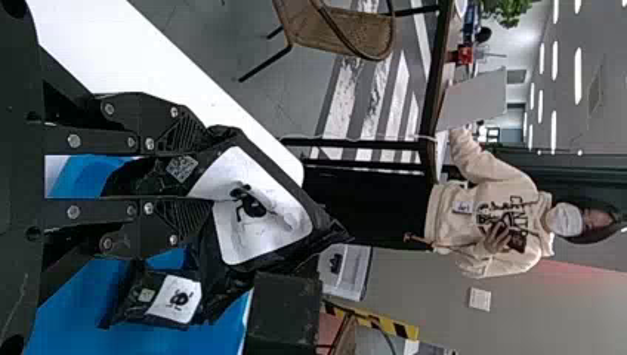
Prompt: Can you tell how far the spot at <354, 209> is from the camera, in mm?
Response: 1653 millimeters

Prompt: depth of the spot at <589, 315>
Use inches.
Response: 69.9 inches

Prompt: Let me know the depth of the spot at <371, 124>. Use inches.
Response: 138.5 inches

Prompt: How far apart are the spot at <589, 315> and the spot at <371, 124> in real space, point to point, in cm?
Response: 237.9 centimeters

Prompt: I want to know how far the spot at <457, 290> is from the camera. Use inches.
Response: 82.7 inches

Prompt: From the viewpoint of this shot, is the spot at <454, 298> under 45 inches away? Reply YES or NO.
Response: NO

